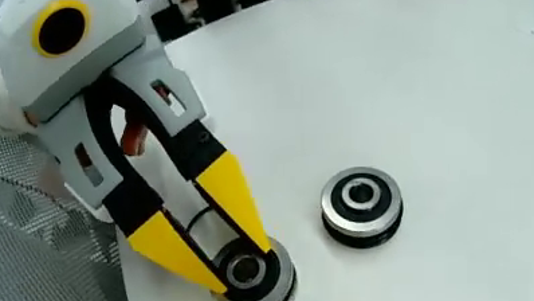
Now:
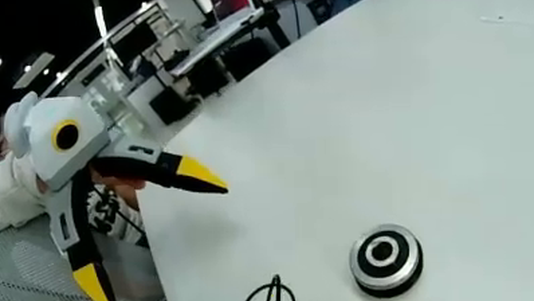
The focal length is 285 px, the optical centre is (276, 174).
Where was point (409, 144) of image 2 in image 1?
[411, 104]
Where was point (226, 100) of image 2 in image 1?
[230, 21]
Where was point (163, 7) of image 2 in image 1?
out of view
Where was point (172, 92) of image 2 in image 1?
[177, 10]
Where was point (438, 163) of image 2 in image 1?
[436, 130]
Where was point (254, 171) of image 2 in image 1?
[241, 88]
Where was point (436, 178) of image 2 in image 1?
[432, 143]
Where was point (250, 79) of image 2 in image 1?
[261, 7]
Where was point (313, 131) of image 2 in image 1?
[314, 65]
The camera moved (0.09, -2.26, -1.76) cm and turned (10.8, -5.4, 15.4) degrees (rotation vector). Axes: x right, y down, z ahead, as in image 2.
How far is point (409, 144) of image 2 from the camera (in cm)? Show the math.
Same point in image 1: (411, 104)
Lens distortion: too large to triangulate
Depth by eye ~ 22.8 cm
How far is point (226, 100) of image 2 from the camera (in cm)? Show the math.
Same point in image 1: (230, 21)
Lens distortion: too large to triangulate
Depth by eye ~ 57.6 cm
